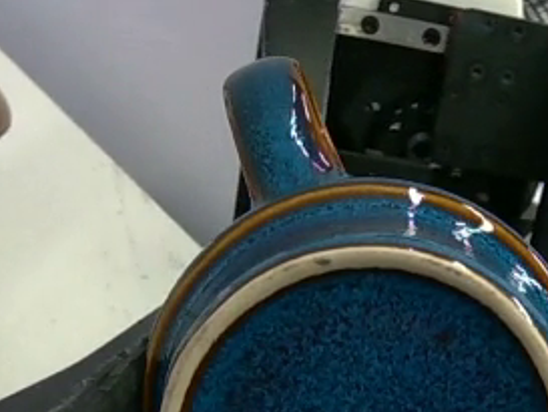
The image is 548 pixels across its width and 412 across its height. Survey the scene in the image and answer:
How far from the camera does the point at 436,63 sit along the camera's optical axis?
0.779 ft

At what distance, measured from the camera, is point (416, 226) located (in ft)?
0.309

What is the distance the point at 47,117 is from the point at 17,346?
252 millimetres

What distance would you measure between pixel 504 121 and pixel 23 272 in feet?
1.374

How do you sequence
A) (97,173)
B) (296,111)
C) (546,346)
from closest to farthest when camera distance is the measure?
(546,346), (296,111), (97,173)

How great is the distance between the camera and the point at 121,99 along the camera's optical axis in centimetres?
77.6

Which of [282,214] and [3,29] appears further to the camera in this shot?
[3,29]

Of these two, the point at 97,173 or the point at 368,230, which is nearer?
the point at 368,230

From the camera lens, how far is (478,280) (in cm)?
8.8

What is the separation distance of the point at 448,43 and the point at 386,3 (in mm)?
26

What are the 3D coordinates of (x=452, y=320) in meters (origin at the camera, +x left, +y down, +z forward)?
(-0.021, 0.014, 0.091)

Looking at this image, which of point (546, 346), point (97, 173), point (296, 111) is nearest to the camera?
point (546, 346)

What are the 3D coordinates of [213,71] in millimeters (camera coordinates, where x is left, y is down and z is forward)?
(53, -125, 753)

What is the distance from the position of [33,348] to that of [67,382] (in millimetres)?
445

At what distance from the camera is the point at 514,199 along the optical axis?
0.240m

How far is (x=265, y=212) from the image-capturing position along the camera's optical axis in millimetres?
103

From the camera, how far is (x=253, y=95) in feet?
0.435

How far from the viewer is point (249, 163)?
12.9 centimetres

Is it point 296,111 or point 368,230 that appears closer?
point 368,230

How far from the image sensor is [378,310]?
3.59 inches

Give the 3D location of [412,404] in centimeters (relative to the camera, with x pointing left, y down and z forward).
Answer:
(-1.7, 2.4, 9.2)

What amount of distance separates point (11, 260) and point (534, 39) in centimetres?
43.4

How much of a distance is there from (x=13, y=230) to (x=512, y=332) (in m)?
0.539
